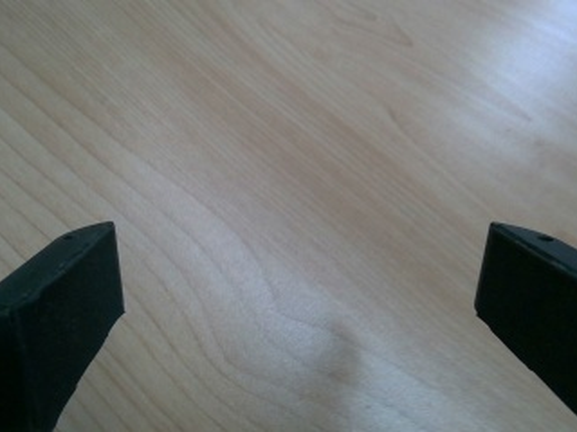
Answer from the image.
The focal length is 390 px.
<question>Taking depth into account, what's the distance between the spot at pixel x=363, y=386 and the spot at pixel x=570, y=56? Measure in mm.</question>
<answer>About 225 mm, straight-line.</answer>
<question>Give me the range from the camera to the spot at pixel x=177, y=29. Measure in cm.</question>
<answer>Roughly 19.4 cm.</answer>
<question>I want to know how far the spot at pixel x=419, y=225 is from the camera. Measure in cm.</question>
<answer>Maybe 16.8 cm.</answer>
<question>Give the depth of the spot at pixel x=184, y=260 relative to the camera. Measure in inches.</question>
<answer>The camera is 5.7 in from the spot at pixel x=184, y=260.</answer>
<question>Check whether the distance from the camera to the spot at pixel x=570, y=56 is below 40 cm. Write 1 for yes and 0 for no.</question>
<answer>1</answer>
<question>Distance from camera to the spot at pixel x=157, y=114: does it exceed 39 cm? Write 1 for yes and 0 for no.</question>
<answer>0</answer>
